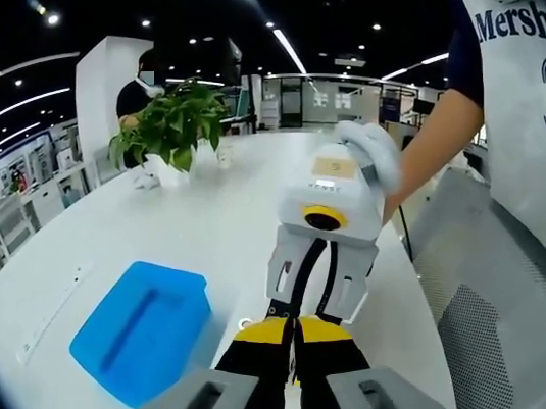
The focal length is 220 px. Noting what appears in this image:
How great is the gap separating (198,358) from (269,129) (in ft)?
21.67

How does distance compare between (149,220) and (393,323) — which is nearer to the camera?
(393,323)

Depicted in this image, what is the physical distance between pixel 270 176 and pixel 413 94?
6703 millimetres

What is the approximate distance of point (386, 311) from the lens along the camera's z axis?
21.7cm

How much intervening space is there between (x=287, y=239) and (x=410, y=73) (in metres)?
6.83

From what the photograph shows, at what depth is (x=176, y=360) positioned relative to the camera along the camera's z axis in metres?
0.16

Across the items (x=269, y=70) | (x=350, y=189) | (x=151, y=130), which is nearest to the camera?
(x=350, y=189)

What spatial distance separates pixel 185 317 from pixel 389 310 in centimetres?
23.8

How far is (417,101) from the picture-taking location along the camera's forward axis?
398.4 centimetres

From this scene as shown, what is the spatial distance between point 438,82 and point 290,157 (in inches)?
260.71

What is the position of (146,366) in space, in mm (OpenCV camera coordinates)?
(-147, 172, 157)

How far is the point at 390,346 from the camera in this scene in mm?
172

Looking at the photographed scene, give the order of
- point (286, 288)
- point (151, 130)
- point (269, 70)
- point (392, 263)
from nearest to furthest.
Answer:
point (286, 288) → point (392, 263) → point (151, 130) → point (269, 70)

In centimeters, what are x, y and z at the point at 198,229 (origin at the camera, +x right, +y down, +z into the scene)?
(-15.2, 4.9, 42.0)

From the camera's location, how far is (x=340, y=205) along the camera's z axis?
118 millimetres

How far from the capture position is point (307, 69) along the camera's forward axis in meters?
5.37

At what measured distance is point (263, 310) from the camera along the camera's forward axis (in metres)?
0.24

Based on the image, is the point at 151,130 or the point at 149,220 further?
the point at 151,130

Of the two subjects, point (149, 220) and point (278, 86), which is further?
point (278, 86)

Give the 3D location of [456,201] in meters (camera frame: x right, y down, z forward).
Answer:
(0.291, -0.012, 0.254)

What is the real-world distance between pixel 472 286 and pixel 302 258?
252 millimetres

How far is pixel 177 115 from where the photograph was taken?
50.9 centimetres

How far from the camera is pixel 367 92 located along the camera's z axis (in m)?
5.28
